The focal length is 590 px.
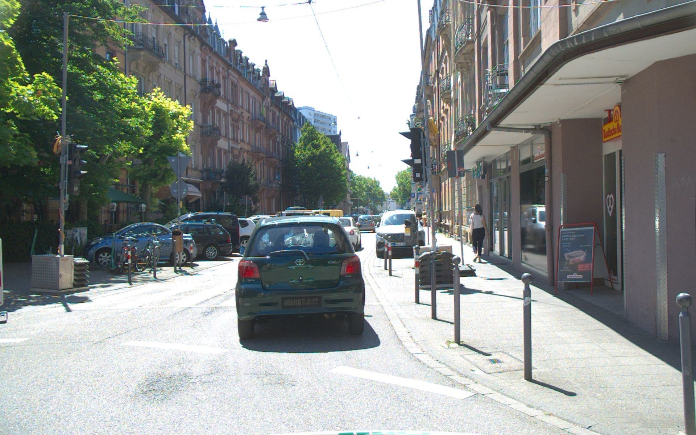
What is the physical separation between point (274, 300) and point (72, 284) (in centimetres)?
870

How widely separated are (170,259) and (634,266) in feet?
56.1

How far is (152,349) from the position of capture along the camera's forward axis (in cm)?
704

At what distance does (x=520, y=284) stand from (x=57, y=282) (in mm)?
10079

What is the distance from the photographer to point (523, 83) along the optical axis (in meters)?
7.95

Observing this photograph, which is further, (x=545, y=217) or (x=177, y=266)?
(x=177, y=266)

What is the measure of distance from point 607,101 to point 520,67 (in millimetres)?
1344

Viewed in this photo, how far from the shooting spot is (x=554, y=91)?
815cm

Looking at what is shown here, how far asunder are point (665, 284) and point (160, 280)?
1301 centimetres

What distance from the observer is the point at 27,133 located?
745 inches

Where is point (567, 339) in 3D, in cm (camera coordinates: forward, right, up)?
(671, 246, -137)

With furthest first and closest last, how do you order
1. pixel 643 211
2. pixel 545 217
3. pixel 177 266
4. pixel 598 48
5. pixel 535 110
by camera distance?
1. pixel 177 266
2. pixel 545 217
3. pixel 535 110
4. pixel 643 211
5. pixel 598 48

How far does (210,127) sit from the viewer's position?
57.3m

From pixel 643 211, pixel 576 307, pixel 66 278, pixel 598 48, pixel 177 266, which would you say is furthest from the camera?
pixel 177 266

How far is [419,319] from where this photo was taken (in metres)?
8.50

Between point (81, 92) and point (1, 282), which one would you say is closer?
point (1, 282)

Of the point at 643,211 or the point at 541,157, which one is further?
the point at 541,157

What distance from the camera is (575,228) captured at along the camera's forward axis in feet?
35.4

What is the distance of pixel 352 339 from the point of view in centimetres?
711

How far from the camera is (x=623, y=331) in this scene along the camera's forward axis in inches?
274

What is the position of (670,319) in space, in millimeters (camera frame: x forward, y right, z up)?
(6587, 3566, -1137)

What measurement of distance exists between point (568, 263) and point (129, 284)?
10.9m

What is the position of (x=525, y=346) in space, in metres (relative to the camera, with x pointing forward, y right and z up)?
(6.57, 1.93, -1.41)
